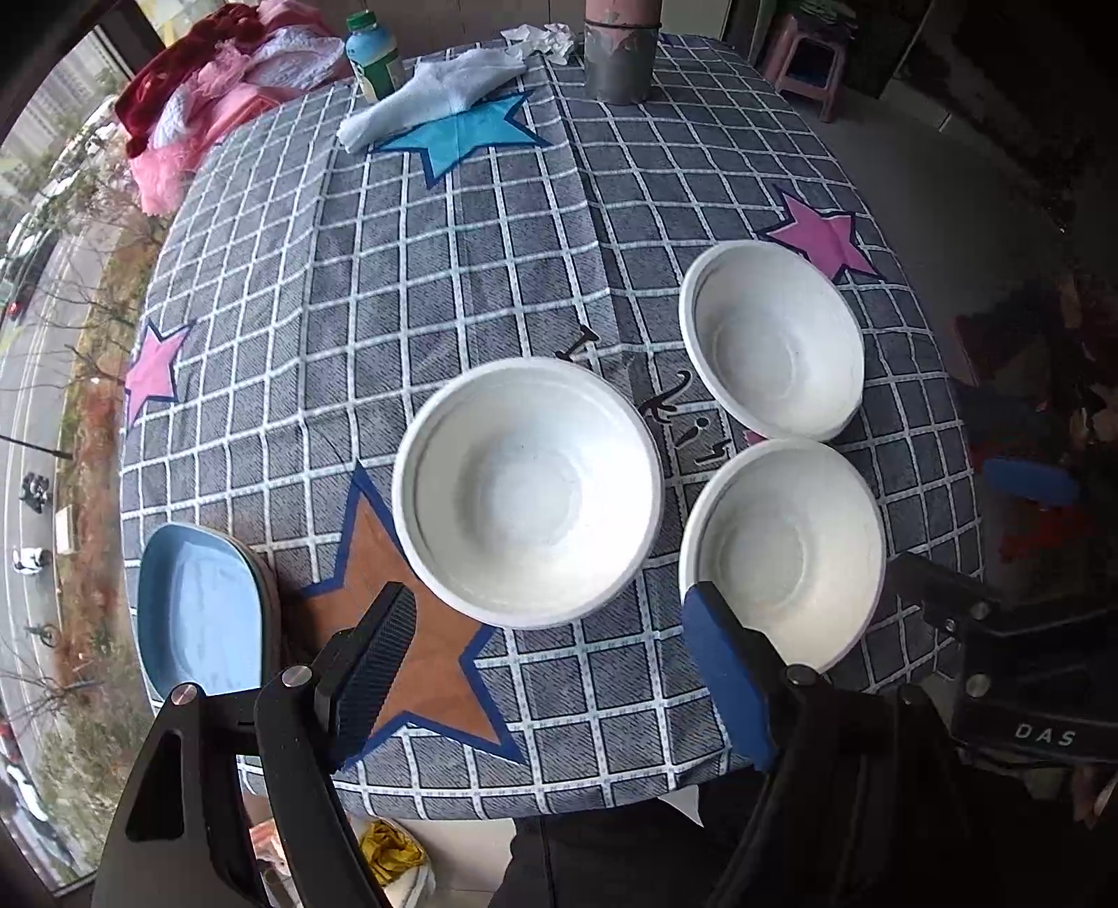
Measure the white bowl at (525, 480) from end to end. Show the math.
True size ≈ 12.3 cm
Edges: (527, 358), (527, 627)
Size in pixels = 627 - 358 = 269 px
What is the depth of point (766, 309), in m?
0.240
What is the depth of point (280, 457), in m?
0.238
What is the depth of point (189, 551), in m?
0.215
